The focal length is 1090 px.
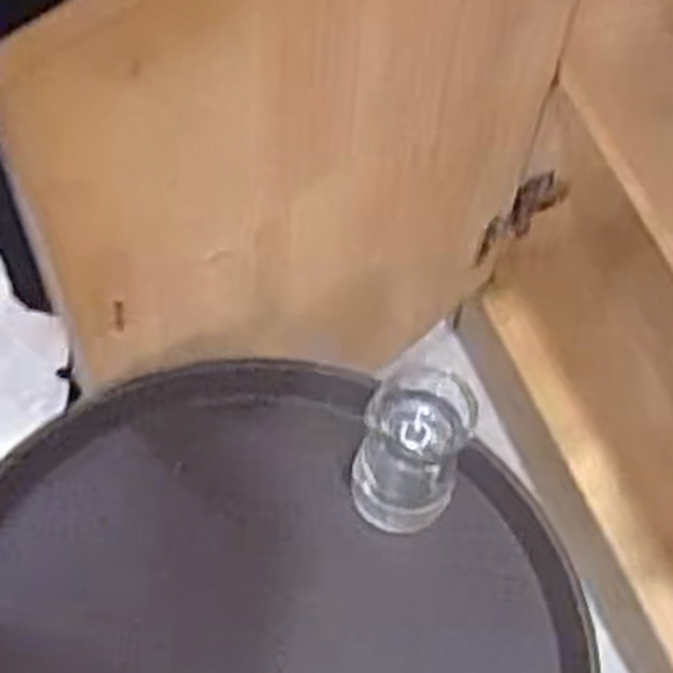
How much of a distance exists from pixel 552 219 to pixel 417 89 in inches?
14.42

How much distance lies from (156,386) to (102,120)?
0.18 meters

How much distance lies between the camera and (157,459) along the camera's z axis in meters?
0.59

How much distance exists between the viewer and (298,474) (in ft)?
1.94

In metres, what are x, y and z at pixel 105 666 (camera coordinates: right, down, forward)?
(-0.117, 0.168, 0.545)

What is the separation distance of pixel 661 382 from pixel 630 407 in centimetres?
3.8

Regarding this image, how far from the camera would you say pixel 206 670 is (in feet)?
1.80

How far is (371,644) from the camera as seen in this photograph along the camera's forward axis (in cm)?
55.9

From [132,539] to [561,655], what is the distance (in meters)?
0.23

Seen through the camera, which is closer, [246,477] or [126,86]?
[126,86]

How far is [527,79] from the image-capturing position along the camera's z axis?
0.76 metres

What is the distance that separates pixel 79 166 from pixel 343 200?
24.4cm

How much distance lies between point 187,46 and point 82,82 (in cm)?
5.1

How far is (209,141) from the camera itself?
53.6 centimetres

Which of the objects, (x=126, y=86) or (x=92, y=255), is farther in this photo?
(x=92, y=255)

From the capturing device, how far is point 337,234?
71.8cm

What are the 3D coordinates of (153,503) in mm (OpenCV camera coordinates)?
(-98, 90, 581)

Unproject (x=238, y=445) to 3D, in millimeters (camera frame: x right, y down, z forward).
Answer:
(-53, 60, 596)

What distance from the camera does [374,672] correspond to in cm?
55.2

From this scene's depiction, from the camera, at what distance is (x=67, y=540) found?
570mm

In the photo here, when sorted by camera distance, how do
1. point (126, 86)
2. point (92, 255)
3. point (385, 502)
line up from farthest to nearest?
1. point (385, 502)
2. point (92, 255)
3. point (126, 86)

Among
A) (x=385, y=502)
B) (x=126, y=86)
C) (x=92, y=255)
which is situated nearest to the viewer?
(x=126, y=86)
